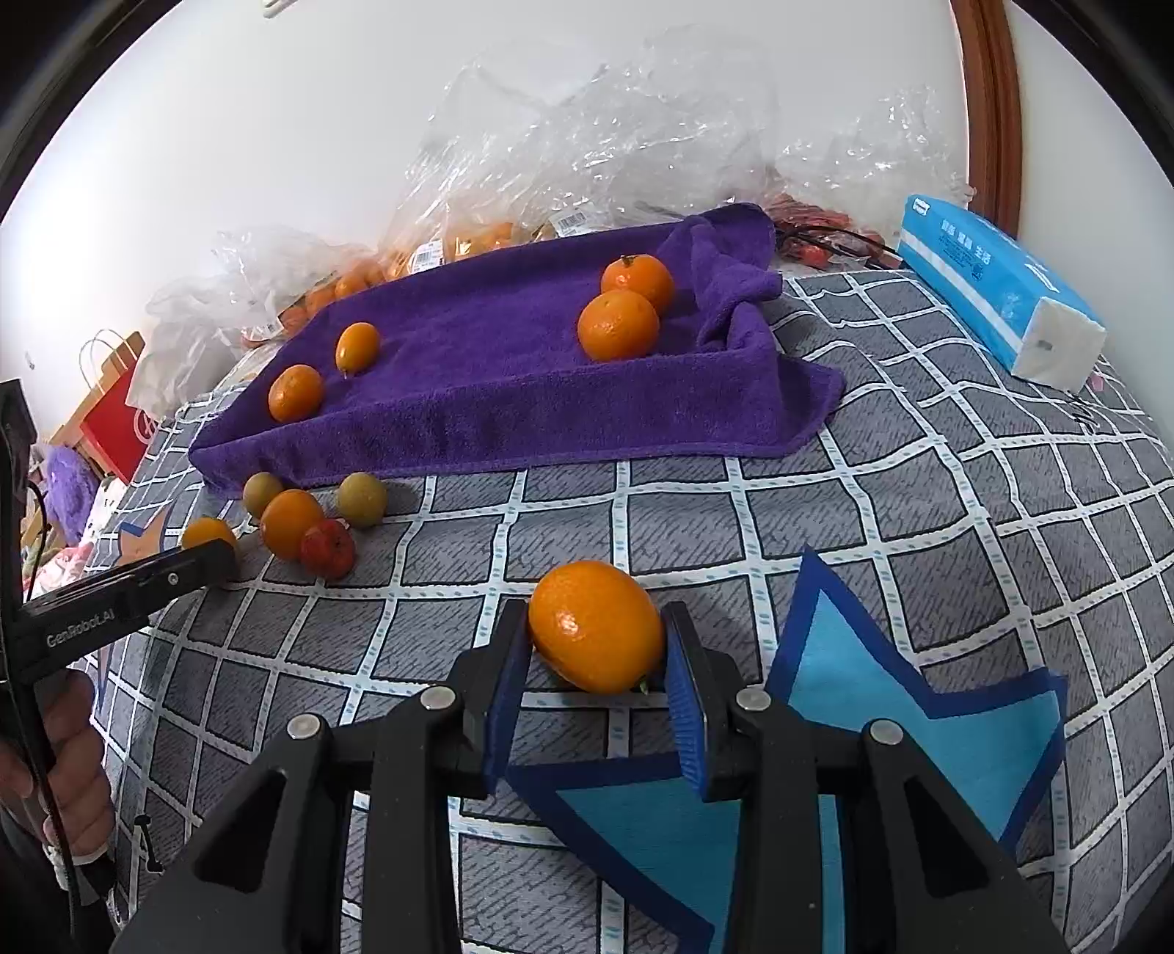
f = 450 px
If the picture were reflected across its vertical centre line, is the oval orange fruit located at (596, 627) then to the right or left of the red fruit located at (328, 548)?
left
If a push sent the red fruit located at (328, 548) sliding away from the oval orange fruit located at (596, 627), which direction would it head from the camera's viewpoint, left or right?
left
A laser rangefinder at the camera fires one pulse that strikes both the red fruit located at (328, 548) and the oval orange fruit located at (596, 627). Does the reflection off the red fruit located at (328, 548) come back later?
yes
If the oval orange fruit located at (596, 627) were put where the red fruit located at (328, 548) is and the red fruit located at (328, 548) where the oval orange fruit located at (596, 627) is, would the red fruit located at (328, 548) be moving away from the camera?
no
